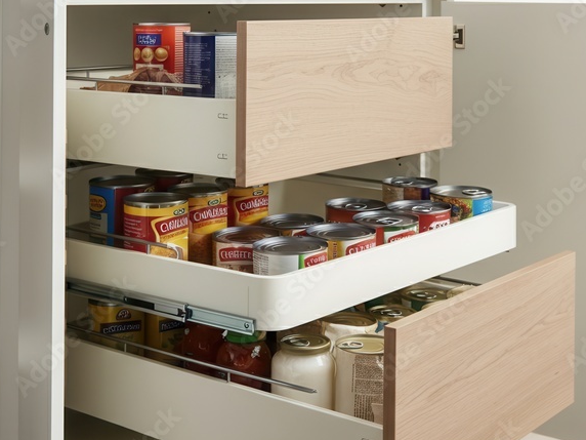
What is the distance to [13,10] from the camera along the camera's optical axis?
1130 millimetres

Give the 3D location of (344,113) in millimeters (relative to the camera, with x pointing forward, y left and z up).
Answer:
(1271, -68, 140)

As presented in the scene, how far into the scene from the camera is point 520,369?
127cm

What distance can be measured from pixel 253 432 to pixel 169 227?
0.29 m

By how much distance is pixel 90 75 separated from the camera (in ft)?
5.63

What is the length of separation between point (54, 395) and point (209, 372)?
0.81 feet

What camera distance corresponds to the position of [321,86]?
122 cm

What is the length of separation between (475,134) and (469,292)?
586mm

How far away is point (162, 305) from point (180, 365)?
0.73 feet

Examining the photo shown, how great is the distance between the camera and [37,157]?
1131 mm

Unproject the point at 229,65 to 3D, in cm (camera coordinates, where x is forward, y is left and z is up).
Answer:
(122, 8, 19)

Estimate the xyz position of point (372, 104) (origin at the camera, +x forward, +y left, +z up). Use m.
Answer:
(1.32, -0.11, 0.16)

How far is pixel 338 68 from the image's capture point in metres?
1.25

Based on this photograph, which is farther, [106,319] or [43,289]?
[106,319]

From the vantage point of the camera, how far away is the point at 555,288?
133 cm

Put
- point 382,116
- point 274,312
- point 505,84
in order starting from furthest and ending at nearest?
point 505,84, point 382,116, point 274,312

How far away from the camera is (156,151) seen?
1193 mm

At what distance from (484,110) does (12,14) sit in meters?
0.85

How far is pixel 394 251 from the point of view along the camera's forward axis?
1295 mm

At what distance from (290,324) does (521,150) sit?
674 mm

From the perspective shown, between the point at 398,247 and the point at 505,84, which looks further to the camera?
the point at 505,84

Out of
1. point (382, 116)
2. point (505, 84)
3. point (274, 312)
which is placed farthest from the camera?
point (505, 84)
